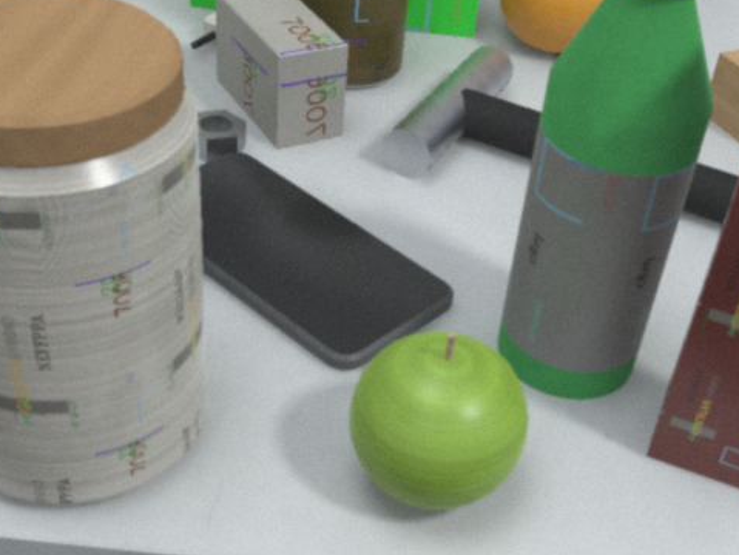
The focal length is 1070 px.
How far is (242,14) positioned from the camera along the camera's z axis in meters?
0.535

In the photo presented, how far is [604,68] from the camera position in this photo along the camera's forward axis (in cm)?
33.7

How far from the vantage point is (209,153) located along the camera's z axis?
520 millimetres

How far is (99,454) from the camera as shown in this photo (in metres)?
0.341

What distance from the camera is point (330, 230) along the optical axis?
47.4 centimetres

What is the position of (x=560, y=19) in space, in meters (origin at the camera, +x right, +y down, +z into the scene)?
(0.110, -0.149, 0.608)

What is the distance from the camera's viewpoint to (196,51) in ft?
2.006

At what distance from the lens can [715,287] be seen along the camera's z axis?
1.107 feet

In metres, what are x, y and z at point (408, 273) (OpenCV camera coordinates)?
(0.016, -0.002, 0.454)

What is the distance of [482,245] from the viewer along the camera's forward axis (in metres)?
0.487

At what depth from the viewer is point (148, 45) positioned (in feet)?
0.996

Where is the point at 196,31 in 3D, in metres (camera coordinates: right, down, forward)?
(-0.100, -0.143, 0.631)
